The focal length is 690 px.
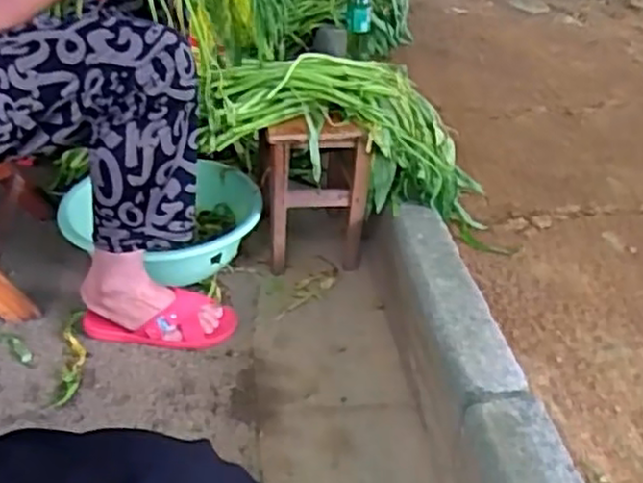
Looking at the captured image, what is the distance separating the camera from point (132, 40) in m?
0.86

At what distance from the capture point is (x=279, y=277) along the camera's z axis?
1256mm

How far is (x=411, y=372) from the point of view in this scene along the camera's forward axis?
108.1cm

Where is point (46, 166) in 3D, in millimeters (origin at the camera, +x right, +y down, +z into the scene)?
(-612, -166, 1537)

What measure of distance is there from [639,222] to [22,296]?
1.11 m

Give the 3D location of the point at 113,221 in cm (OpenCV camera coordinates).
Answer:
(-28.6, -2.7, 95.2)

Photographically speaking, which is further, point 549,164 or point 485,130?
point 485,130

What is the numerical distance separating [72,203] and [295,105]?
41.8 centimetres

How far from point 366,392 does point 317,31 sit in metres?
1.31

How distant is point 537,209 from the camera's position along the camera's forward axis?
134.3cm

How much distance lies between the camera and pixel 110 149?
0.90 metres

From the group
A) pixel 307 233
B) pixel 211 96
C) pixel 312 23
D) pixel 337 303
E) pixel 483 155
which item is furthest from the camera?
pixel 312 23

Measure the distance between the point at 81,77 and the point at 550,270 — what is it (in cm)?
80.4

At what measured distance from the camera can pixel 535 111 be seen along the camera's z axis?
1.73m

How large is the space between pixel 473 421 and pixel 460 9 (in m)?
1.92

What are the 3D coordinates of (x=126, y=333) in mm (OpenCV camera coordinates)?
(-304, 143, 1076)

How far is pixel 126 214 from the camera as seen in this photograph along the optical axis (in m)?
0.94

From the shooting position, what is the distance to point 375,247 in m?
1.29

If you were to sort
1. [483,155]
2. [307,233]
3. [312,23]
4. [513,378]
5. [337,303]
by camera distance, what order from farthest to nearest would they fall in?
[312,23] > [483,155] > [307,233] > [337,303] > [513,378]

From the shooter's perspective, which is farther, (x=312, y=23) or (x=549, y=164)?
(x=312, y=23)

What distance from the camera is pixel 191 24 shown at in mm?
1146

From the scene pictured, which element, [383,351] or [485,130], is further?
[485,130]

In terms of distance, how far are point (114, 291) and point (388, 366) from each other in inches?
17.10
